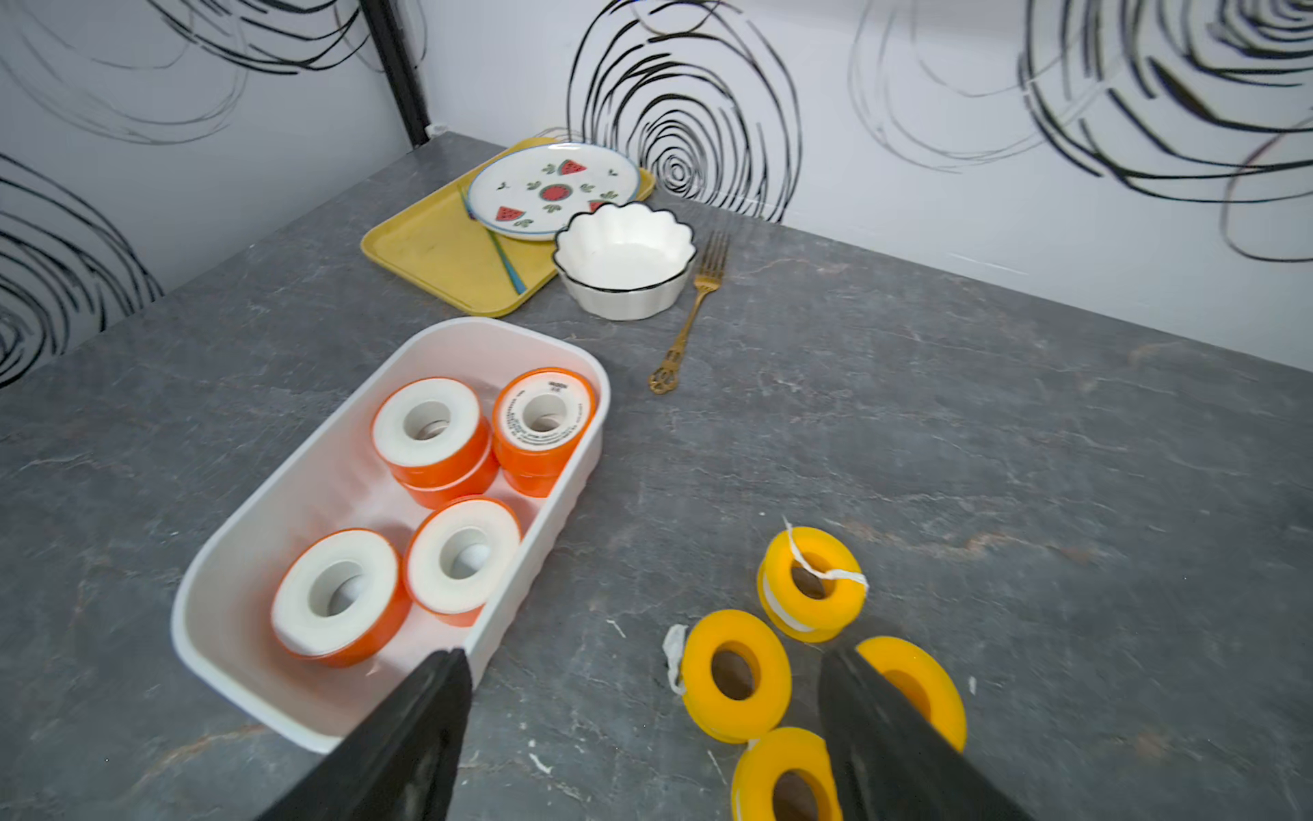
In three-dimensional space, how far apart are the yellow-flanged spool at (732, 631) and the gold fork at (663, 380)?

The actual distance between the yellow-flanged spool at (732, 631) and the gold fork at (663, 380) is close to 19.9 cm.

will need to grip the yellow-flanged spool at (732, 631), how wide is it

The yellow-flanged spool at (732, 631) has a width of 5.8 cm.

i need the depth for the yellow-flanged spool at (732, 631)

From where the picture was taken, the yellow-flanged spool at (732, 631) is about 25.8 cm away.

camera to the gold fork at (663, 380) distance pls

From where the picture was taken, the gold fork at (663, 380) is about 39.7 cm away.

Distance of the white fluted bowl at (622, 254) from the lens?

The white fluted bowl at (622, 254) has a depth from the camera of 49.5 cm.

